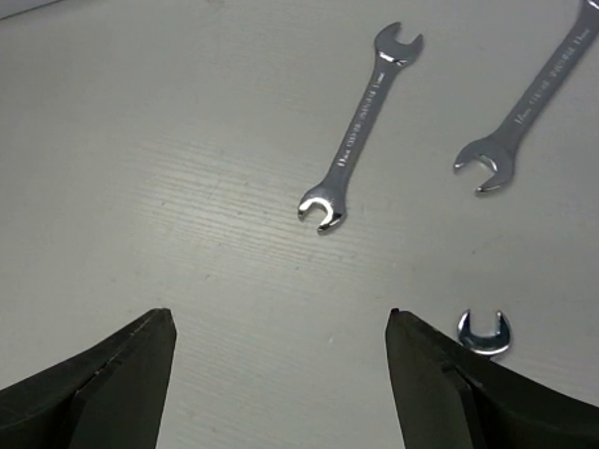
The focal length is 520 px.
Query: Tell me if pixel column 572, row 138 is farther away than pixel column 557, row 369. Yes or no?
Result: Yes
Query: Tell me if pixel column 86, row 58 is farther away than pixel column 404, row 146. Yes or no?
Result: Yes
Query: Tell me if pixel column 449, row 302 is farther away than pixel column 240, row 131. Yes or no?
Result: No
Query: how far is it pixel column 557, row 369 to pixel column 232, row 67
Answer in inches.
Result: 11.1 in
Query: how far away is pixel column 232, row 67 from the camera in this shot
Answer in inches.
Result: 14.7 in
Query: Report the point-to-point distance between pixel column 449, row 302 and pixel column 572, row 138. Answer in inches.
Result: 4.9 in
